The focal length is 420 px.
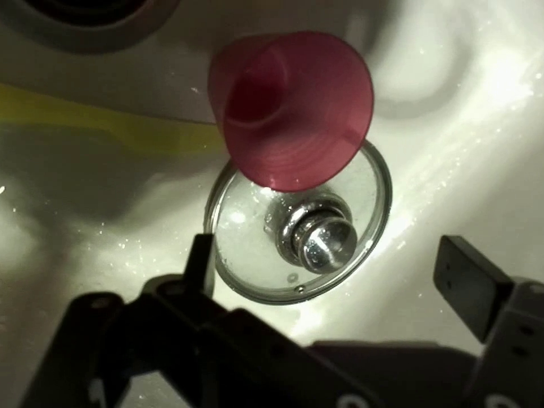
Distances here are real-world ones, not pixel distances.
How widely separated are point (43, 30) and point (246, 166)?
129mm

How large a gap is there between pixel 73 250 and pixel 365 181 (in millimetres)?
220

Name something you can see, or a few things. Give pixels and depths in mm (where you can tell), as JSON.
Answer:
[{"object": "round glass lid", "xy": [243, 250]}, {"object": "yellow utensil", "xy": [22, 107], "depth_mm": 221}, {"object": "shiny metal knob", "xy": [328, 244], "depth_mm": 295}, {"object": "pink cup", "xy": [299, 113], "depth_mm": 252}]

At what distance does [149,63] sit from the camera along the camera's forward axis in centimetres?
23.8

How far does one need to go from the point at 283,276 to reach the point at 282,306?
38 millimetres

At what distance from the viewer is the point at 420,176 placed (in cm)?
35.2

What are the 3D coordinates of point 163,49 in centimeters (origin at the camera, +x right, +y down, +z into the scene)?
(-6.3, -9.0, 23.8)

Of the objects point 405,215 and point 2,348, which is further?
point 405,215

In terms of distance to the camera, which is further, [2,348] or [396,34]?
[396,34]

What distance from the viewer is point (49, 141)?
0.234 metres

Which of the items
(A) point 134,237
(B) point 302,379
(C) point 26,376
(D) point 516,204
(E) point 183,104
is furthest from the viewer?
(D) point 516,204

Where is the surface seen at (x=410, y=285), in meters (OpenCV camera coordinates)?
(0.116, 0.069, 0.359)

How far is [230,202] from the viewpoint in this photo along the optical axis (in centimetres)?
29.2

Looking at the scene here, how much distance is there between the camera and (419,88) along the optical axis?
1.039 ft

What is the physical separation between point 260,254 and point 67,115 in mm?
167

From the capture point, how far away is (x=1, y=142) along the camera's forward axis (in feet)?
0.737

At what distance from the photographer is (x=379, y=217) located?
0.351 meters

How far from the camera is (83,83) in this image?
9.04 inches
